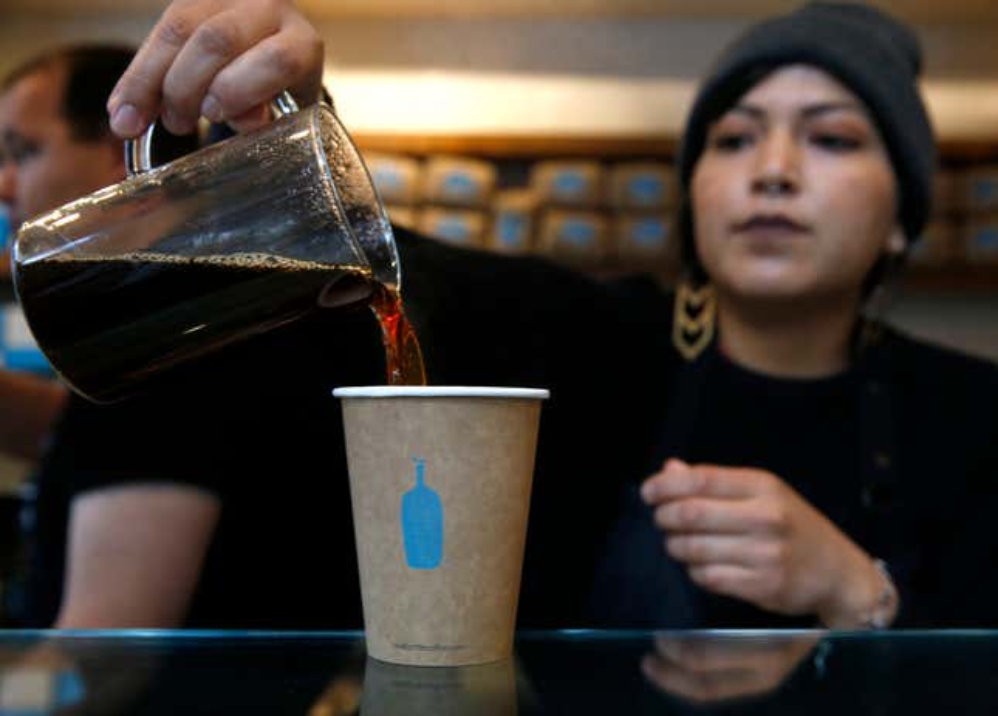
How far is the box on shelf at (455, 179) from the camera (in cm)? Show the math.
Opposite edges: (423, 180), (496, 180)
Real size ≈ 16.6 cm
Apparent size = 496 - 423 = 73 px
Focal length ≈ 1050 px
Distance = focal length * real size / apparent size = 1050 * 16.6 / 73 = 238.8 cm
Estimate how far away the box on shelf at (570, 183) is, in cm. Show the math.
Opposite edges: (529, 181), (602, 184)
Real size ≈ 16.4 cm
Apparent size = sqrt((602 - 529)^2 + (184 - 181)^2) = 73 px
Distance = focal length * real size / apparent size = 1050 * 16.4 / 73 = 235.9 cm
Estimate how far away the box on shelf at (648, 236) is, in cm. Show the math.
Opposite edges: (616, 236), (673, 236)
Real size ≈ 13.0 cm
Apparent size = 673 - 616 = 57 px
Distance = focal length * real size / apparent size = 1050 * 13.0 / 57 = 239.5 cm
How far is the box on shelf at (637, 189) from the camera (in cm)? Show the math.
Opposite edges: (608, 186), (674, 186)
Real size ≈ 14.9 cm
Apparent size = 674 - 608 = 66 px
Distance = focal length * real size / apparent size = 1050 * 14.9 / 66 = 237.0 cm
